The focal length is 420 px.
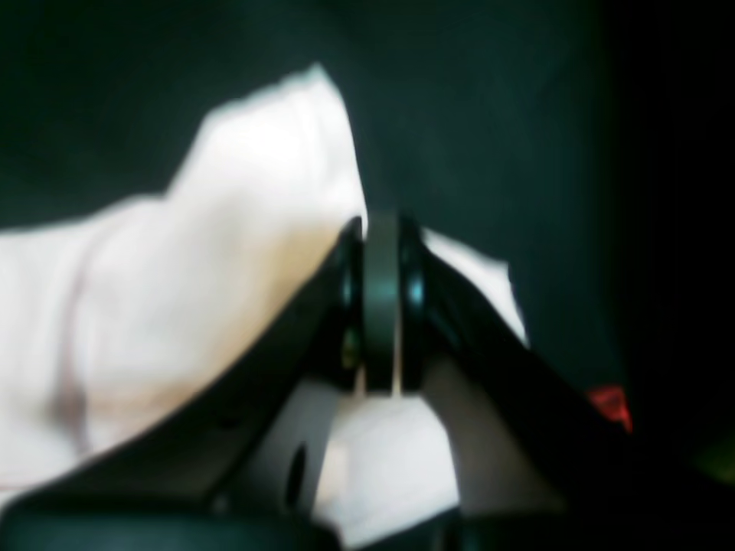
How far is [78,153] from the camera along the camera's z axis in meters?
0.19

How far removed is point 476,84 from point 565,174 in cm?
6.6

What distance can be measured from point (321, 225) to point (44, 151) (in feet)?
0.40

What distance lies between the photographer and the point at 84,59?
18.4 centimetres

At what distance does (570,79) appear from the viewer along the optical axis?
21.2cm

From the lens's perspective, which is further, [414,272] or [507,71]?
[507,71]

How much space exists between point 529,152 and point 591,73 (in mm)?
54

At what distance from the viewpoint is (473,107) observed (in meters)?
0.21

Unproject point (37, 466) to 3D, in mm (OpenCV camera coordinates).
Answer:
(-148, 86, 195)

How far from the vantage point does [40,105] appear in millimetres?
184

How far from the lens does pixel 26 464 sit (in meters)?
0.19

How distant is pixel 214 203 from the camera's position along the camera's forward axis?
0.624ft

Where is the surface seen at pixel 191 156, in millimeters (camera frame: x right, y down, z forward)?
(-79, -54, 193)

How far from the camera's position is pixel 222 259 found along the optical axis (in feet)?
0.63

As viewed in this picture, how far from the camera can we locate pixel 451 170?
0.688ft

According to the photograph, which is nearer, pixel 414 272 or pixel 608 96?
pixel 414 272

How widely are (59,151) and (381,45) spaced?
0.15 metres

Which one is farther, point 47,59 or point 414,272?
point 47,59

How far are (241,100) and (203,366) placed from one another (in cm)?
12.2

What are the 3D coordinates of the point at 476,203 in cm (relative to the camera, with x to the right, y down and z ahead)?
(5.6, -3.7, 21.3)

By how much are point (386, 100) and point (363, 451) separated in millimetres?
175
